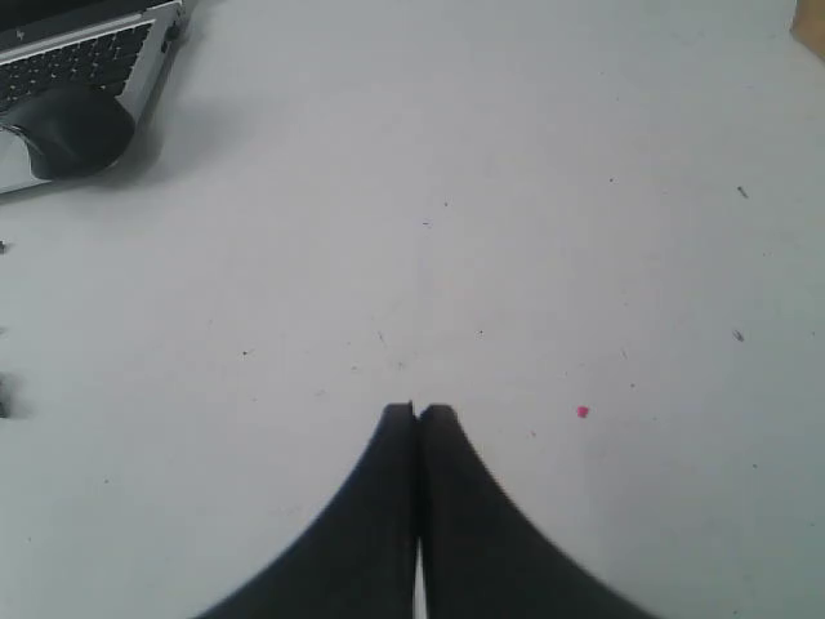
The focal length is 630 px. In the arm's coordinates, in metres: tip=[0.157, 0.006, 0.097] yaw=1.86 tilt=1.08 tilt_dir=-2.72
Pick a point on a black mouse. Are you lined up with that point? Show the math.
Black mouse: pixel (75, 129)
Spot straight below the gripper: (492, 602)
Error right in the image ~ -0.232 m
Error up in the image ~ 0.270 m
Image right, in the arm's axes = (cos(yaw), sin(yaw)) = (cos(1.86), sin(1.86)) = (-0.285, 0.958)
Image up, in the arm's axes = (-sin(yaw), cos(yaw)) = (-0.958, -0.285)
Move = error right * image right + error up * image up = -0.232 * (-0.285, 0.958) + 0.270 * (-0.958, -0.285) = (-0.193, -0.299) m
New position = tip + move = (0.157, 0.006) + (-0.193, -0.299) = (-0.036, -0.293) m
Length of the move = sqrt((-0.193)**2 + (-0.299)**2) = 0.356 m
Lined up (within 0.02 m)? 0.356 >= 0.02, so no
